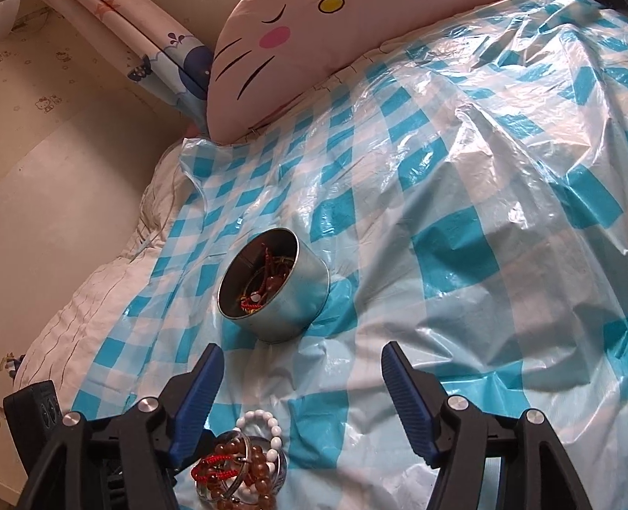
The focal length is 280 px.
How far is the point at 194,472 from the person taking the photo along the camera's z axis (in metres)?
0.15

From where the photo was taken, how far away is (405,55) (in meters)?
0.50

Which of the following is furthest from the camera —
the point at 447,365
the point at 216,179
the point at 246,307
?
the point at 216,179

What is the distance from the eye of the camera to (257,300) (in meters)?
0.28

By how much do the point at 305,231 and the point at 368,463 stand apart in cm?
24.5

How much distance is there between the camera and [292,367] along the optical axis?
0.21 m

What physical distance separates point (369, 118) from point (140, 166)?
96.3cm

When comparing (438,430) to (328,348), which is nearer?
(438,430)

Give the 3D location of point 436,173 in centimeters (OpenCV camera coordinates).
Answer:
(9.9, -6.7, 20.9)

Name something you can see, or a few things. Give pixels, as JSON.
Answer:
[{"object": "tin", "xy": [275, 286]}]

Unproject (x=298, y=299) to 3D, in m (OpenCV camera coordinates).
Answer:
(-0.012, 0.036, 0.226)

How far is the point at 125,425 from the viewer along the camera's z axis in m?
0.06

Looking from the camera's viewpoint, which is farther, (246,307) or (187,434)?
(246,307)

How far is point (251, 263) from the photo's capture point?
29.4 centimetres

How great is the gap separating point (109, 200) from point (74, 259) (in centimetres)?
26.4

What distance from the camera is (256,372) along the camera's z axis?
9.24 inches

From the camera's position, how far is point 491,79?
282 mm

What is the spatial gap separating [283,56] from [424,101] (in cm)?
56.1
